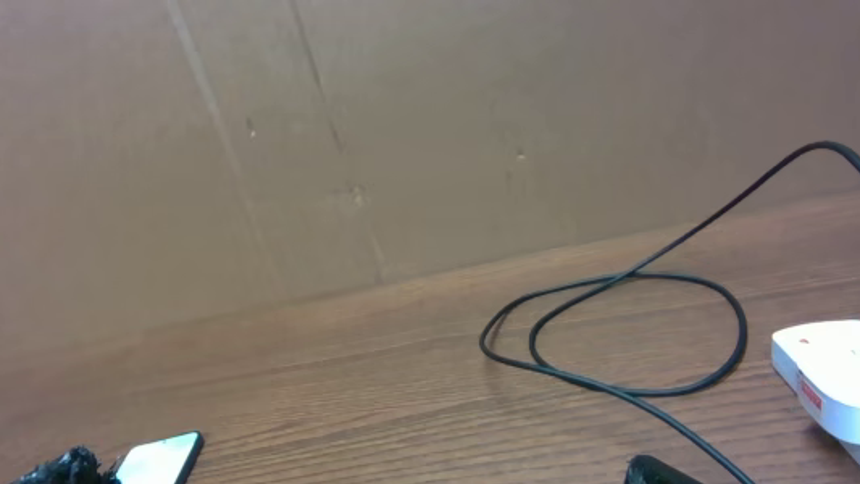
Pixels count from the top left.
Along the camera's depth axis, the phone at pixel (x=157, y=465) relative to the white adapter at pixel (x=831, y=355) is farther.
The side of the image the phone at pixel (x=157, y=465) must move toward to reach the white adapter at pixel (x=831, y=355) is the right.
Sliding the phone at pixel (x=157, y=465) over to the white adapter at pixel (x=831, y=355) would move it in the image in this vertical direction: up.
